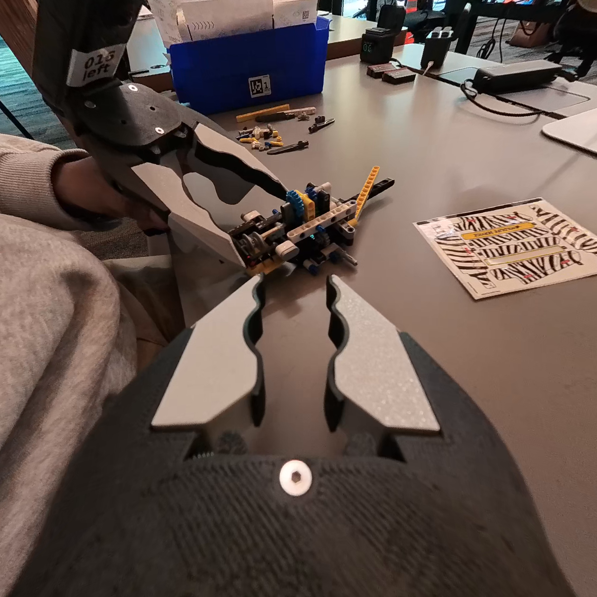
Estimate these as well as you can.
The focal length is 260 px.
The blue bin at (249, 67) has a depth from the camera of 18 in.
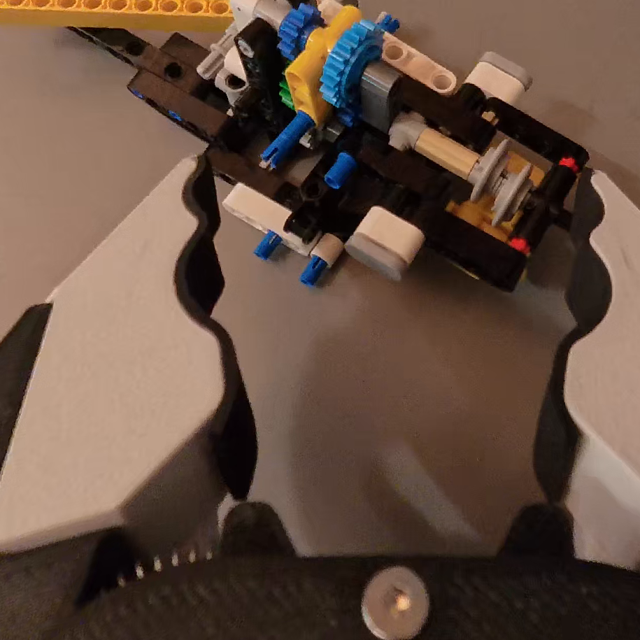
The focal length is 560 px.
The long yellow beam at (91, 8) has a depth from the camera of 7 in.
